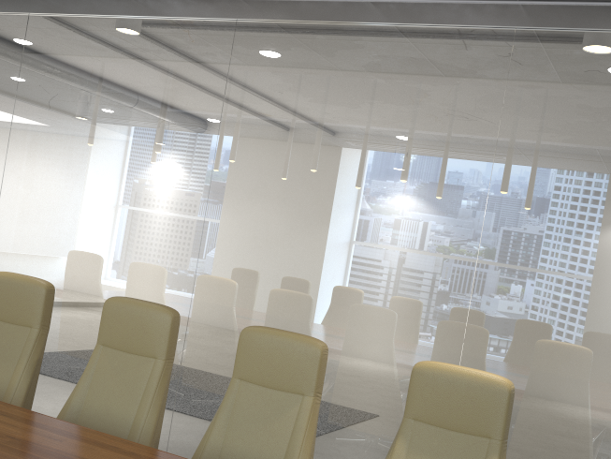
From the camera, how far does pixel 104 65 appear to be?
21.4ft

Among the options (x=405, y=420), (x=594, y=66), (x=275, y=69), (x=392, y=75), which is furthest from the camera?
(x=275, y=69)

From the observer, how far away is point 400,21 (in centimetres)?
550

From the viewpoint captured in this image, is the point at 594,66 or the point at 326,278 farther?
the point at 326,278

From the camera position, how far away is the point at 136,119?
6.33 m

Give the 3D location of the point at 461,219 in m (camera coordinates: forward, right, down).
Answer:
(5.23, 0.98, -0.06)

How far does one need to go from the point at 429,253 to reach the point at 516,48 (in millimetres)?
1371

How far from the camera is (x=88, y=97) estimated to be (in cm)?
654

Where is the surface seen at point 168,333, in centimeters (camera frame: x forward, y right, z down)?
(397, -66, 50)

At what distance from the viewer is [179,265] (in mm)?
6057

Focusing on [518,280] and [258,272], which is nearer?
[518,280]

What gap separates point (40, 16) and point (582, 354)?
4937mm

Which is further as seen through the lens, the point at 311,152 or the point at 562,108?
the point at 311,152

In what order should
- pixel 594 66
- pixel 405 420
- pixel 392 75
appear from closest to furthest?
pixel 405 420 → pixel 594 66 → pixel 392 75

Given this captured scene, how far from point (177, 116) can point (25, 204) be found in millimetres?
1566

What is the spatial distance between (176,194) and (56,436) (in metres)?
3.08

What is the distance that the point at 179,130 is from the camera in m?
6.16

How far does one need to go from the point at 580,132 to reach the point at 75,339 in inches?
156

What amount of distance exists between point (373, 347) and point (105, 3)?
3434mm

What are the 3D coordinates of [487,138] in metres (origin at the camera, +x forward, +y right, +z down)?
(5.22, 1.13, -0.57)

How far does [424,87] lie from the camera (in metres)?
5.41

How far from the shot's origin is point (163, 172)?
20.3 ft

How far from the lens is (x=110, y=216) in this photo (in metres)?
6.35
